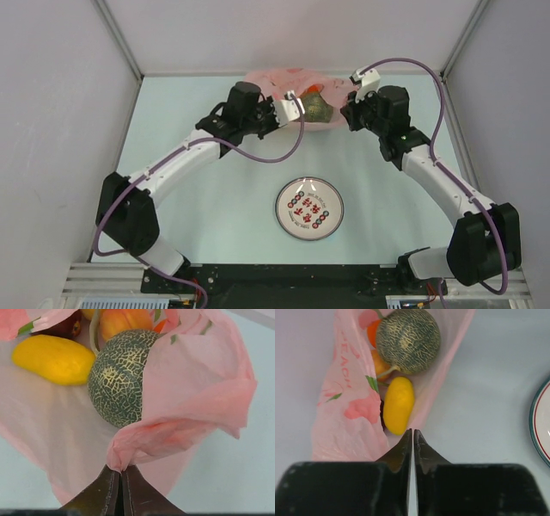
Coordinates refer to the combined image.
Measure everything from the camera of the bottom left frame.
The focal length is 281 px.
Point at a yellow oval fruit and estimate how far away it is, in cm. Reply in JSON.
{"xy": [54, 359], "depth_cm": 36.0}
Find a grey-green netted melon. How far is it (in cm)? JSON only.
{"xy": [121, 387], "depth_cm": 28.5}
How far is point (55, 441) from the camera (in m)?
0.37
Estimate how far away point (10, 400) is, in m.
0.38
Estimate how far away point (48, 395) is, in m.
0.38
